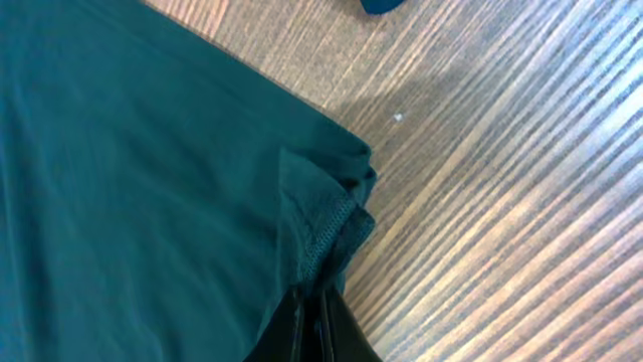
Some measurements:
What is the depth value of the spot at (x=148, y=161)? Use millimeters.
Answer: Estimated at 184 mm.
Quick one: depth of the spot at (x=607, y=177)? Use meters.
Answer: Depth: 0.118 m.
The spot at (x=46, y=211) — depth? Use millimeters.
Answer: I'd say 221 mm.
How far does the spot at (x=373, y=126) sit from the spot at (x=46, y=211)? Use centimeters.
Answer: About 22.9 cm, straight-line.
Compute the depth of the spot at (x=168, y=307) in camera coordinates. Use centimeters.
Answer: Maybe 20.1 cm.
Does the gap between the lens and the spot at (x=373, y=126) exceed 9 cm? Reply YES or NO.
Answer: YES
